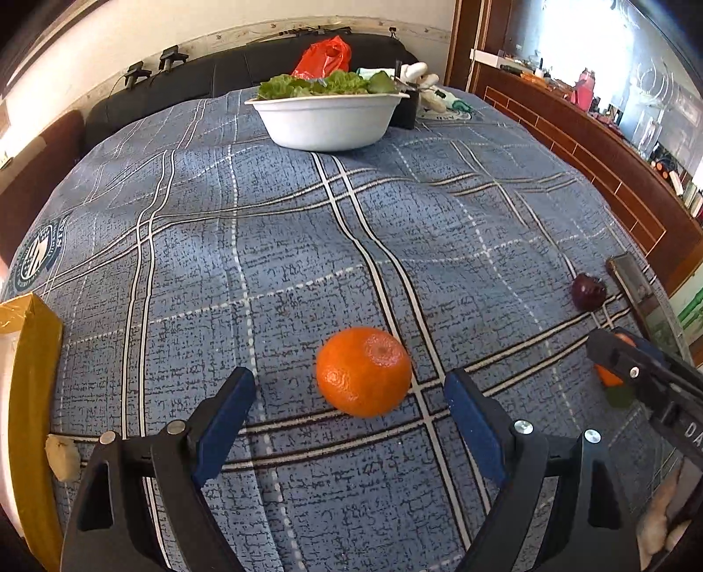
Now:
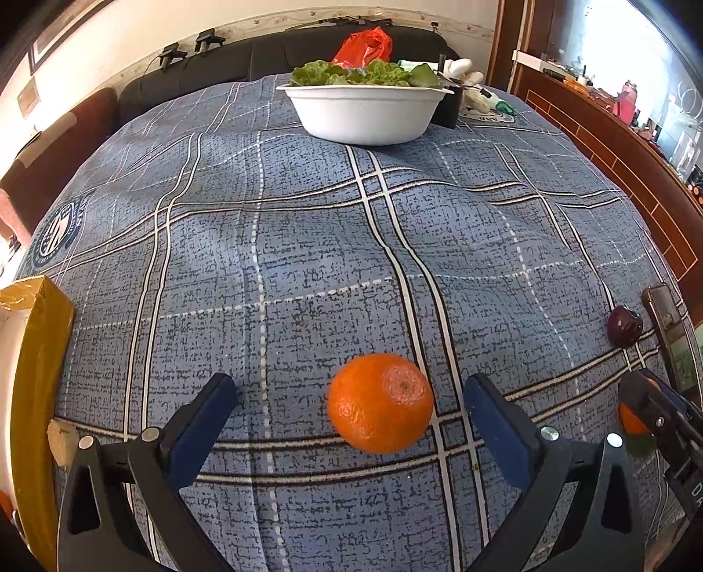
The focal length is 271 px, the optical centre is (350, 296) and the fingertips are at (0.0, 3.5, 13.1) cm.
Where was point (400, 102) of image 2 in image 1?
[360, 109]
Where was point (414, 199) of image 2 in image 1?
[377, 195]
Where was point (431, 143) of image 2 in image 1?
[390, 145]
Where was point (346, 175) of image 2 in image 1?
[313, 179]
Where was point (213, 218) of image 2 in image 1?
[194, 226]
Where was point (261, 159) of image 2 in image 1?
[233, 171]
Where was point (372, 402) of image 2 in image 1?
[355, 363]
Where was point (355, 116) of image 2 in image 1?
[318, 125]
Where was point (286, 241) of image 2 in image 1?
[264, 241]
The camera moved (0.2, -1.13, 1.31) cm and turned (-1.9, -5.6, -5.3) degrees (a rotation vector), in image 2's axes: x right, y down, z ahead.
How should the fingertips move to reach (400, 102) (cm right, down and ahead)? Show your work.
In image 1: (360, 109)
Lens distortion: too large to triangulate
Estimated depth ≈ 15.2 cm
Right of the camera ≈ 3.5 cm
Down from the camera ≈ -13.6 cm
Offset = (right, down, depth) - fingertips = (3.5, -13.6, 15.2) - (0.0, 3.5, 13.1) = (3.5, -17.1, 2.1) cm
Between the fingers? no
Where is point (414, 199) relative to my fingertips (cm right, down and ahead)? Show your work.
In image 1: (377, 195)
Lens distortion: too large to triangulate
Estimated depth ≈ 16.3 cm
Right of the camera ≈ 4.1 cm
Down from the camera ≈ -6.2 cm
Offset = (right, down, depth) - fingertips = (4.1, -6.2, 16.3) - (0.0, 3.5, 13.1) = (4.1, -9.7, 3.2) cm
Between the fingers? no
